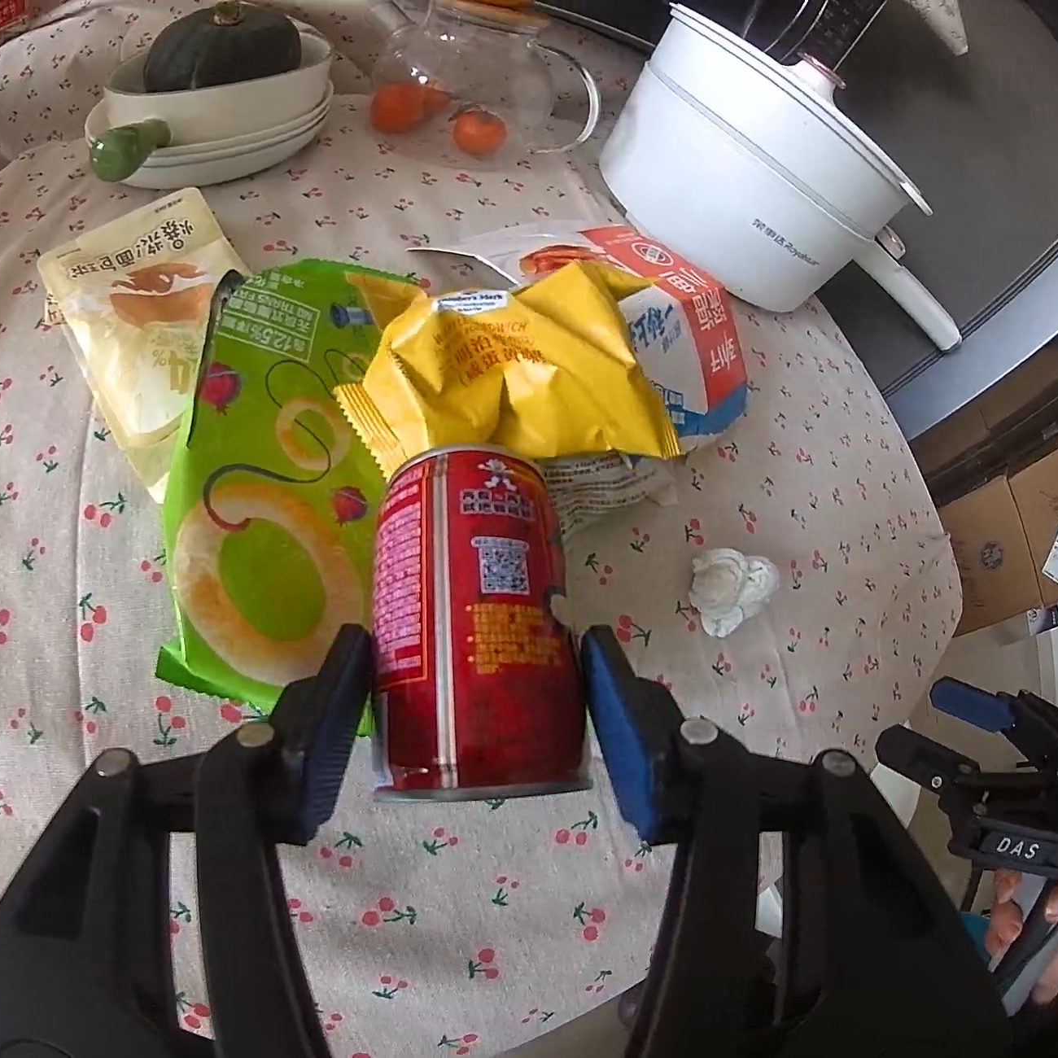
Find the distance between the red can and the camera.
99 mm
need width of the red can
41 mm
